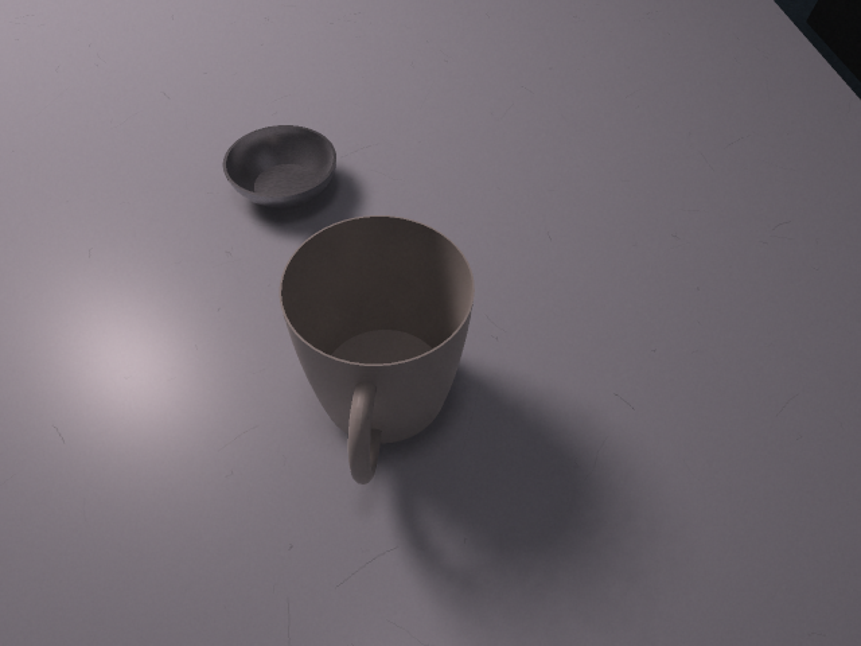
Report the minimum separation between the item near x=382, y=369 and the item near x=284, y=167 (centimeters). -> 11
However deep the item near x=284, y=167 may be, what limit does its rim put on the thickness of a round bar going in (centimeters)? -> 8
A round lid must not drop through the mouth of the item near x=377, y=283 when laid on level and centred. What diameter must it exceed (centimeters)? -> 9
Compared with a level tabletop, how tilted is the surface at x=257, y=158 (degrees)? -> 49
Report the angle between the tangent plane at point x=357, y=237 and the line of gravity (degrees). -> 1
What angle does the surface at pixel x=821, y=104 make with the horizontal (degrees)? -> 0
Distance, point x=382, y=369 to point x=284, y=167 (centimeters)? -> 28
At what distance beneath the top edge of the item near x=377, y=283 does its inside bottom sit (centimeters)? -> 9
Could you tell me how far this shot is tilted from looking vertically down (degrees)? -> 36
